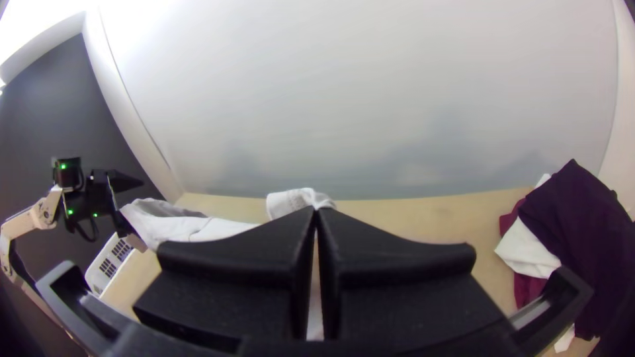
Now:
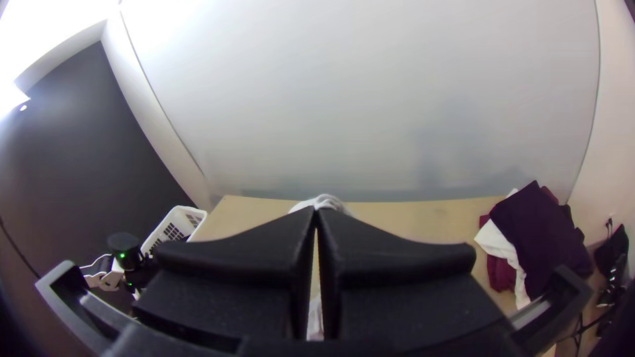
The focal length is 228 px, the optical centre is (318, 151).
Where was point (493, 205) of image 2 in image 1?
[516, 199]
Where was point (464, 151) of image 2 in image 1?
[471, 128]
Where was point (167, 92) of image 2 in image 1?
[132, 79]
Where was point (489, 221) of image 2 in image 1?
[517, 221]
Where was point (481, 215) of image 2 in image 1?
[501, 215]
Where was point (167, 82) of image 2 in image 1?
[132, 68]
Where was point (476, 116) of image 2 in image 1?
[484, 76]
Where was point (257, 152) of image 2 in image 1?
[216, 141]
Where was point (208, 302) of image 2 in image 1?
on the gripper
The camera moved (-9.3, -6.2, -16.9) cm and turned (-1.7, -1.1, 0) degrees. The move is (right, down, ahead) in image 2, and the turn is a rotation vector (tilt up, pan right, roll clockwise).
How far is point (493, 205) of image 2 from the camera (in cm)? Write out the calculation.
In image 1: (516, 199)
Lens distortion: too large to triangulate
Estimated depth ≈ 46.4 cm
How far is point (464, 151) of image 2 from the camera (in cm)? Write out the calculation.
In image 1: (471, 128)
Lens distortion: too large to triangulate
Estimated depth ≈ 57.8 cm
